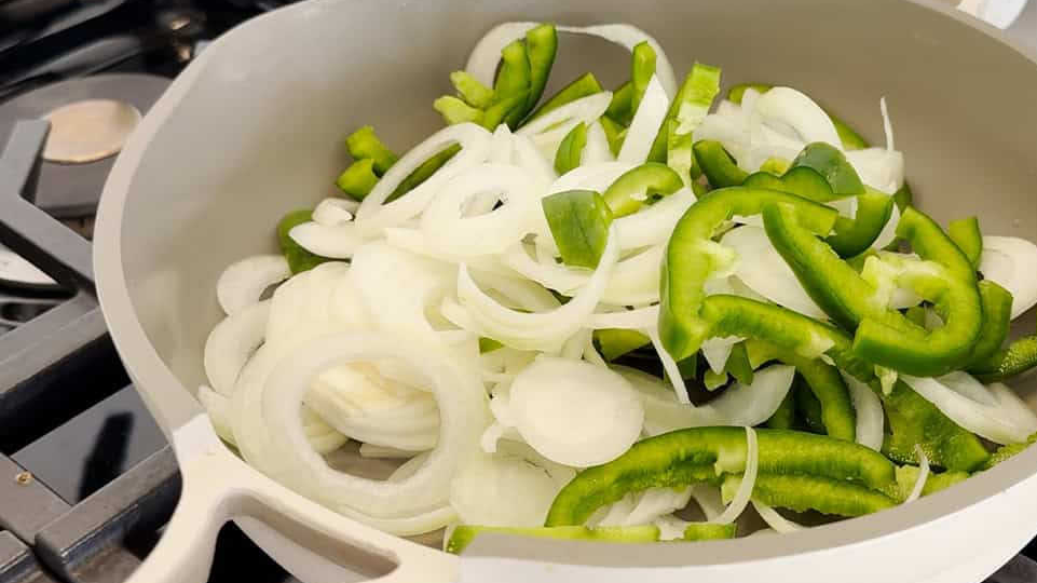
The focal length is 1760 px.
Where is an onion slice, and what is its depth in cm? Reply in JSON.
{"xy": [977, 406], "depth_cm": 48.0}
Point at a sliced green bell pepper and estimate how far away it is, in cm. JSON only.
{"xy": [713, 463], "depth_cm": 45.7}
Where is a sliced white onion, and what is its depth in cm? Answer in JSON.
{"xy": [351, 486], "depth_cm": 44.4}
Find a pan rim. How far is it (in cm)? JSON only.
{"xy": [692, 554], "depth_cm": 36.9}
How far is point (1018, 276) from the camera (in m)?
0.52
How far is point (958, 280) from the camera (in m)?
0.49
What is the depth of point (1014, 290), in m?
0.51
